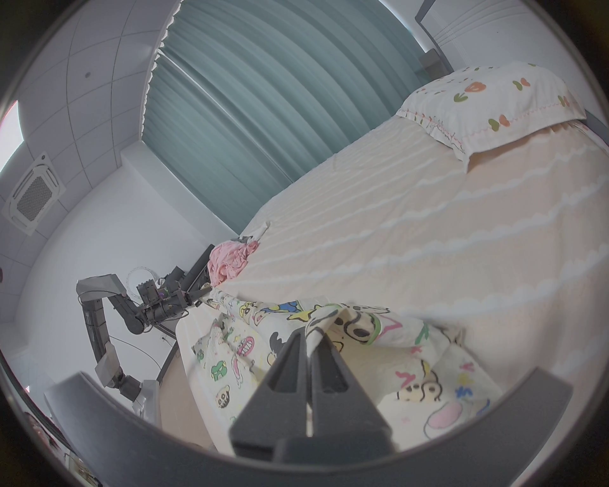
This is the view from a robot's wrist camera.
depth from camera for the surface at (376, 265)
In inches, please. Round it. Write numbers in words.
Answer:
eight inches
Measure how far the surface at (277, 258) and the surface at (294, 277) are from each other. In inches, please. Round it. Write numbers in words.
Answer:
six inches
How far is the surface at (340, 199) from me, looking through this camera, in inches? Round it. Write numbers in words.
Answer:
eighteen inches
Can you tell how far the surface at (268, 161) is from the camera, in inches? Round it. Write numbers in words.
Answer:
sixty-three inches
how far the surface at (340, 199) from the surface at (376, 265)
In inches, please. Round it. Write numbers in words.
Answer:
eleven inches
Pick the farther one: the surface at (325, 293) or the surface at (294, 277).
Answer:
the surface at (294, 277)
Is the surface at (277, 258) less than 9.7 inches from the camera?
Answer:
no
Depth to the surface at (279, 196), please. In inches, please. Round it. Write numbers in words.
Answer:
fifty-six inches
